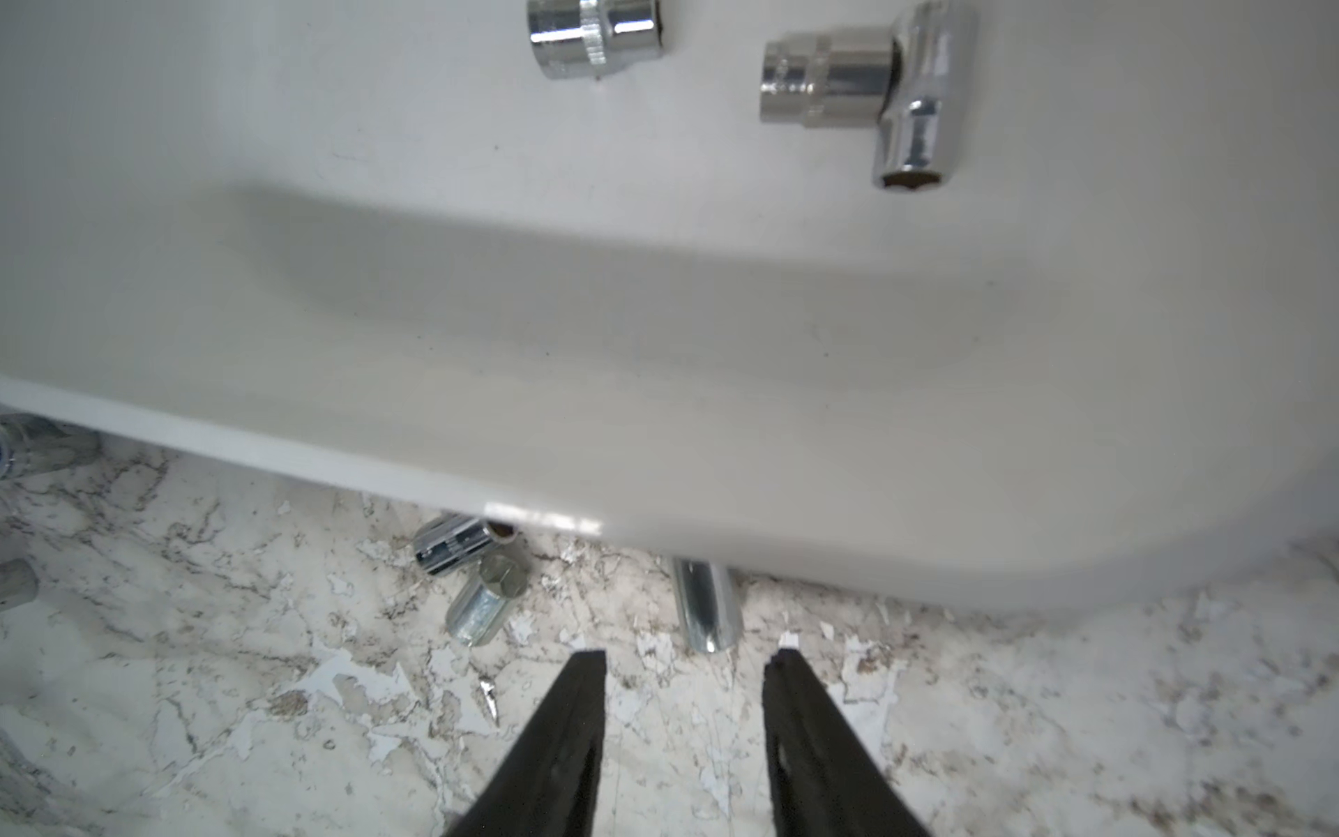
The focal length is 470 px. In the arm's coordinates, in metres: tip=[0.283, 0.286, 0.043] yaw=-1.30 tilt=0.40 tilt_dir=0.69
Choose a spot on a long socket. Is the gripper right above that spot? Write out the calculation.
Long socket: pixel (706, 604)
Where the gripper would land: (696, 596)
Gap right in the image ≈ 0.002 m
Gap up in the image ≈ -0.003 m
Image right, in the arm's axes = (cos(yaw), sin(yaw)) = (cos(-1.30), sin(-1.30)) = (0.267, -0.964)
Image up, in the arm's axes = (-sin(yaw), cos(yaw)) = (0.964, 0.267)
Move = gap right * image right + gap up * image up = 0.002 * (0.267, -0.964) + (-0.003) * (0.964, 0.267) = (-0.002, -0.003) m
Target = tip + move = (0.283, 0.286) + (-0.002, -0.003) = (0.281, 0.283) m
Length of the move = sqrt((-0.002)^2 + (-0.003)^2) = 0.004 m
Lined up (within 0.02 m)? 0.004 < 0.02, so yes
